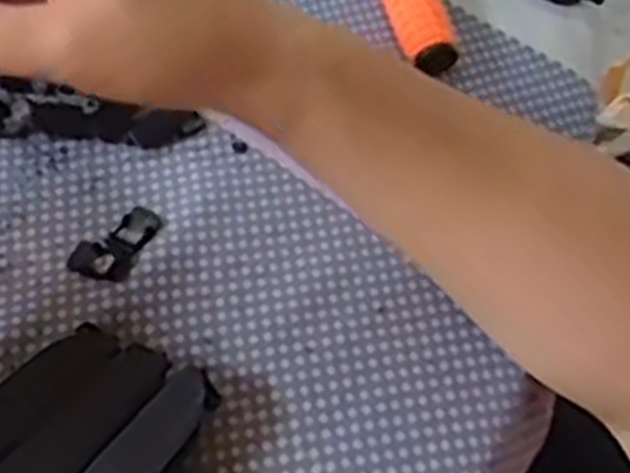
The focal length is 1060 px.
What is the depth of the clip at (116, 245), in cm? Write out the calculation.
Endpoints: (141, 206), (88, 279)
Actual size ≈ 3.2 cm
Apparent size = √((141 − 88)² + (279 − 206)²) = 90 px
Depth = focal length × actual size ÷ apparent size = 1060 × 3.2 ÷ 90 = 37.7 cm
